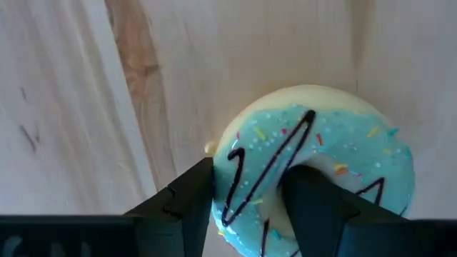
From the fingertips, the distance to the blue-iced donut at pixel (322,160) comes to 3 centimetres.
